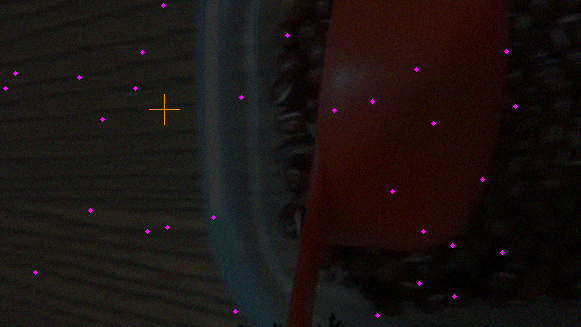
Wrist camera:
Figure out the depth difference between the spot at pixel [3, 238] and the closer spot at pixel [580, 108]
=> 11.1 cm.
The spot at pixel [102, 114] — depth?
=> 20.1 cm.
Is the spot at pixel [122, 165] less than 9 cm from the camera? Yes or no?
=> No.
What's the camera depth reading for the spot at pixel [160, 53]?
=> 19.0 cm.
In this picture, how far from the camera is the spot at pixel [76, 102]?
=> 20.5 cm.
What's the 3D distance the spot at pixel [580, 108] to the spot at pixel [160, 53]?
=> 14.3 cm.
